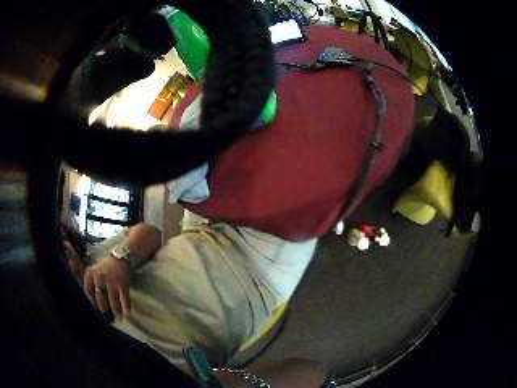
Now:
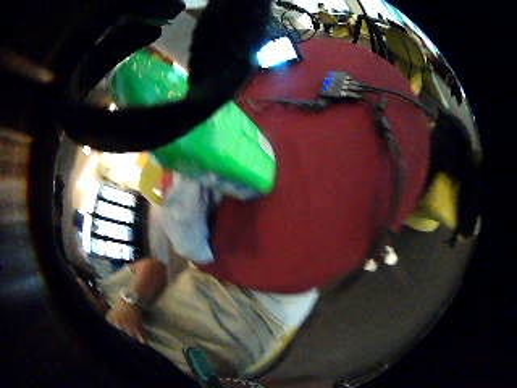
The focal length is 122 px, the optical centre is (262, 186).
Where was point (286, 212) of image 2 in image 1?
[286, 138]
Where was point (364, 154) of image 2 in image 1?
[353, 98]
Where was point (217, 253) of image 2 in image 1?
[214, 187]
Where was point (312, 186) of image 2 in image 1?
[310, 118]
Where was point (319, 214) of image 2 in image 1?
[316, 136]
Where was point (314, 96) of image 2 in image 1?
[313, 61]
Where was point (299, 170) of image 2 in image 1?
[298, 108]
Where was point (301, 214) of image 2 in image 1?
[300, 138]
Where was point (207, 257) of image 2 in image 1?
[204, 194]
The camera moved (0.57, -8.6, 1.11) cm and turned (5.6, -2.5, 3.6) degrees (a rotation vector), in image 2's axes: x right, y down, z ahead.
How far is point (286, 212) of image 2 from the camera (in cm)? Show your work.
In image 1: (286, 138)
Lens distortion: small
Corrected for the turn = (286, 138) rotated by (-5.6, 2.5, -3.6) degrees = (288, 149)
Shift in y = 149 - 212 = -63 px
Pixels from centre = 149 - 186 = -37 px
Depth = (focal length * move down - pixels from centre * move ahead) / shift = (122 * (-8.6) - (-37) * 1.11) / (-63) = (-1049.2 - (-41.07)) / (-63) = -1008.13 / (-63) = 16.0 cm
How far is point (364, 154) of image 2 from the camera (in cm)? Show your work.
In image 1: (353, 98)
Lens distortion: too large to triangulate
Depth ≈ 12.1 cm
